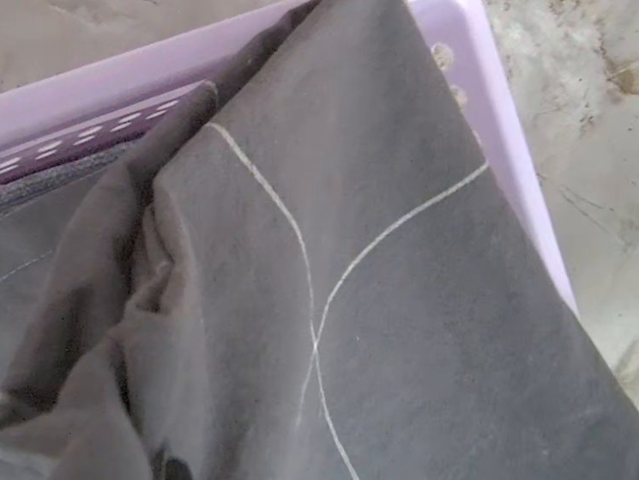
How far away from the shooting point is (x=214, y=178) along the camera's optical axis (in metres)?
0.107

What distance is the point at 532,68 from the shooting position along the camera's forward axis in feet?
1.091

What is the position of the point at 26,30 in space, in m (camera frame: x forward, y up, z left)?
(0.195, 0.075, 0.111)

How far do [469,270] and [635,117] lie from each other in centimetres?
25.8

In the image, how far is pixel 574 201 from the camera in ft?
1.151

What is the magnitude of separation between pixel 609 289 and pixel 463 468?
22.9 centimetres

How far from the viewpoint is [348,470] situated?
14.8 centimetres

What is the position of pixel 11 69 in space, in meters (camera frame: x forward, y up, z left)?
(0.193, 0.060, 0.115)

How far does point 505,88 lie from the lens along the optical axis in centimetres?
21.0

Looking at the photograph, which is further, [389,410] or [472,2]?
[472,2]

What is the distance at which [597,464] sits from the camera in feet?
0.650

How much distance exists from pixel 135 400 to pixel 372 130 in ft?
0.256

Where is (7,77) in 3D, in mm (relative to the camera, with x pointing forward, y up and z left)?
(193, 57, 117)

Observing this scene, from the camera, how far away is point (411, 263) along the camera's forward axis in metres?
0.150

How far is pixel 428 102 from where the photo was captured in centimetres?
14.9

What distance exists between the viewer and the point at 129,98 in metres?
0.142

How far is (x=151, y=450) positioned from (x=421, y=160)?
89mm

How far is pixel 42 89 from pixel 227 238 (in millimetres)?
64

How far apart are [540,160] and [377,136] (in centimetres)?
22.0
